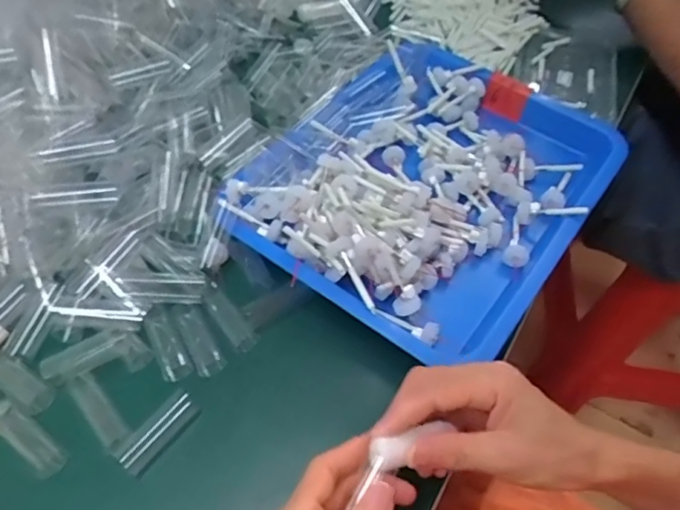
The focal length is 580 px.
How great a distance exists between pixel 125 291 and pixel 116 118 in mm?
174

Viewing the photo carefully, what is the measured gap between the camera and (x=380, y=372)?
40.9 cm

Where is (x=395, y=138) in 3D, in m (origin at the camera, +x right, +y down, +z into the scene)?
(0.054, -0.114, 0.565)

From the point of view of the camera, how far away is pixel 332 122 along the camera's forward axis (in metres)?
0.572

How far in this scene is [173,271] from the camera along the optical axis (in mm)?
452

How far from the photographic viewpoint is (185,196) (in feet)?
1.666

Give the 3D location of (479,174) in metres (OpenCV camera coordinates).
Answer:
(0.126, -0.072, 0.517)

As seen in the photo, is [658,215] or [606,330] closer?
[658,215]

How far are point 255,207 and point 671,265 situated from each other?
0.651 m

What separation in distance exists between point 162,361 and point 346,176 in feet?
0.674

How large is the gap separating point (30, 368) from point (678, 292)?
36.47 inches

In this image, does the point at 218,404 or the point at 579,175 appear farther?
the point at 579,175

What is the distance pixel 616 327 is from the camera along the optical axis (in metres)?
1.019

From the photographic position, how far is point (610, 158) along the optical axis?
0.559m

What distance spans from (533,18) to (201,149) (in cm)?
49.1

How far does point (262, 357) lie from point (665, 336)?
121.5 cm

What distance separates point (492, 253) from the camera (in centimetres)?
49.6

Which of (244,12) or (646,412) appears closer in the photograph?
(244,12)

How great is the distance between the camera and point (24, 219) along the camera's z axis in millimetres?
432

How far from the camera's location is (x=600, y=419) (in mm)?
1210

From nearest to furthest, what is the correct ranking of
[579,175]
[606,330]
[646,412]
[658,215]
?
1. [579,175]
2. [658,215]
3. [606,330]
4. [646,412]

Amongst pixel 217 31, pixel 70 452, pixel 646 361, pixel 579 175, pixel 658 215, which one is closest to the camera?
pixel 70 452

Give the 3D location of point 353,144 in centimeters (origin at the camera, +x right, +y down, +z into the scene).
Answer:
(1.3, -10.3, 53.5)
